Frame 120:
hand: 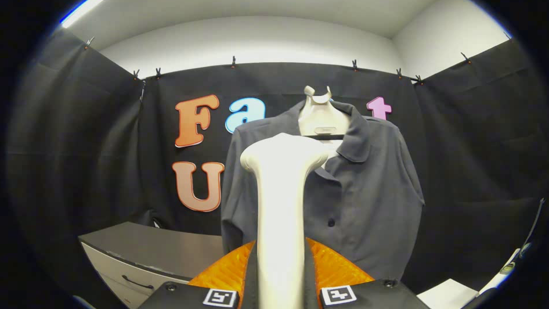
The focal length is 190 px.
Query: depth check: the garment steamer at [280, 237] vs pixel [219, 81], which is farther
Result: Pixel [219, 81]
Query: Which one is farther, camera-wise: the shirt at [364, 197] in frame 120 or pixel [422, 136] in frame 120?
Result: Pixel [422, 136] in frame 120
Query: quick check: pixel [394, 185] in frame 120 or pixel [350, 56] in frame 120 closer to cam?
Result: Pixel [394, 185] in frame 120
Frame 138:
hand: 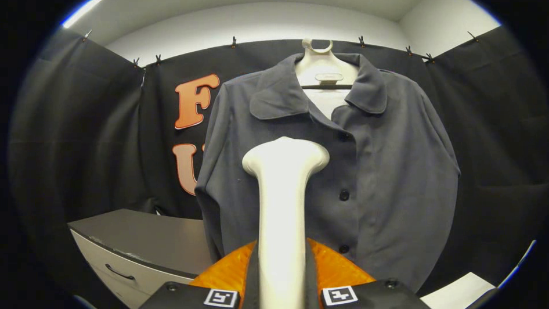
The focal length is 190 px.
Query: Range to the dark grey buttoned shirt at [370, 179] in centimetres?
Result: 25.1 cm
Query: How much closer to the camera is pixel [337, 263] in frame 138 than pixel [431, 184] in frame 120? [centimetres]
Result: 84.4 cm
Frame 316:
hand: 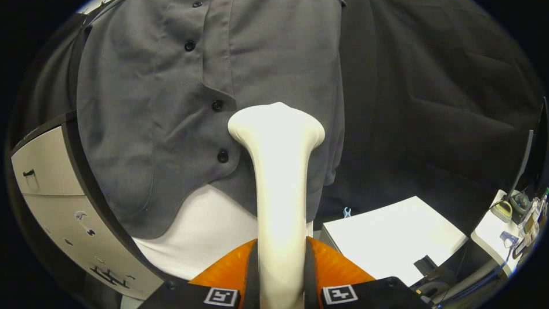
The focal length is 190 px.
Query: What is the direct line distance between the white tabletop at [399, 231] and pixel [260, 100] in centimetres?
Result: 66.3 cm
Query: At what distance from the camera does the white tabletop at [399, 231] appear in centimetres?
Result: 51.3 cm
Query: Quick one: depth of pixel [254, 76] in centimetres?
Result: 22.4 cm
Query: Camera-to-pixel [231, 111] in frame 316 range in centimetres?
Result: 22.6 cm
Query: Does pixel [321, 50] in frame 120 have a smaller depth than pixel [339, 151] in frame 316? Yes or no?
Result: No
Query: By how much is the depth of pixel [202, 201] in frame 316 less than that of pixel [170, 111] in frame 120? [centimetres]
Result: 84.3 cm
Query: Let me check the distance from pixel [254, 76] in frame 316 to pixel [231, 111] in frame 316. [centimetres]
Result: 5.9 cm
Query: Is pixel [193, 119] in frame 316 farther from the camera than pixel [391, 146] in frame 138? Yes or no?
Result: No
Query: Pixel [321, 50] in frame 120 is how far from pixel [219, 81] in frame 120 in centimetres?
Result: 91.7 cm
